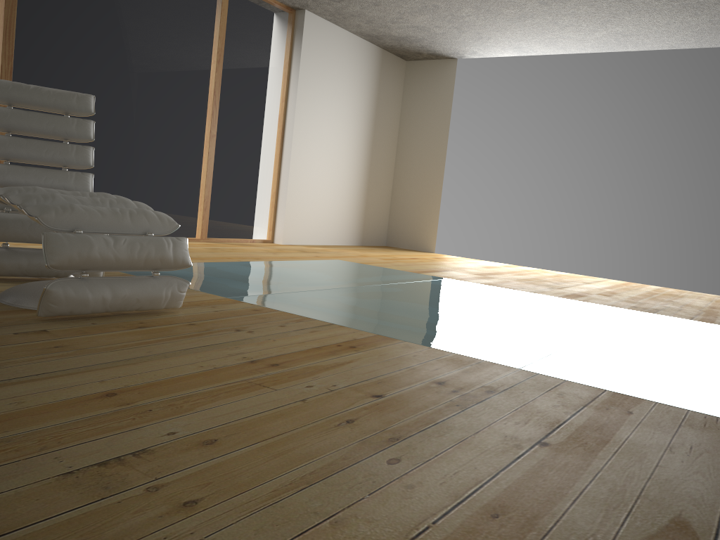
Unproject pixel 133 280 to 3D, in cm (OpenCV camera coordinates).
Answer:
(-84, 11, 232)

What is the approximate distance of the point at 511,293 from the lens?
4.41m

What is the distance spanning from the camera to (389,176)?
26.9ft

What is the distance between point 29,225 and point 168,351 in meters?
1.30

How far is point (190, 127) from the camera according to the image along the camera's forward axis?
18.4ft

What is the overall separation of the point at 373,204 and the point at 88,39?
4.07m

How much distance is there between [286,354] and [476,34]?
18.2 feet

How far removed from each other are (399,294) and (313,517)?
109 inches

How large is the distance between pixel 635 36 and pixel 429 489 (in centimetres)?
618

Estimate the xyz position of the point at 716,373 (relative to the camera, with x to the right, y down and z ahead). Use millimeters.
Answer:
(1400, 479, 2451)

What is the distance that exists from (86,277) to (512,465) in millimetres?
1593

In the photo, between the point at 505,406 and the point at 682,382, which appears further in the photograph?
the point at 682,382

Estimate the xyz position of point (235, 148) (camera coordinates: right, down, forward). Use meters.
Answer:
(-1.22, -1.00, 6.08)

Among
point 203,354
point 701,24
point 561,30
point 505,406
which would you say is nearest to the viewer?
point 505,406

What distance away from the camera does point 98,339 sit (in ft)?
6.36

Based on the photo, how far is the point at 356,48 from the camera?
725 centimetres

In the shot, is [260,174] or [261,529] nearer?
[261,529]

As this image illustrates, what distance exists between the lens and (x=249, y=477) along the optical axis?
111 centimetres

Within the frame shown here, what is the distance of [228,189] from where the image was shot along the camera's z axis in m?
6.07

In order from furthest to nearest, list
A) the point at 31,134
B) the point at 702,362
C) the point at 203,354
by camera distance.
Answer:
the point at 31,134 → the point at 702,362 → the point at 203,354

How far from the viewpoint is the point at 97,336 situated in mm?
1980

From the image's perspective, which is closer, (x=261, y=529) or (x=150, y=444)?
(x=261, y=529)

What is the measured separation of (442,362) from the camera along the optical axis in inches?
84.1
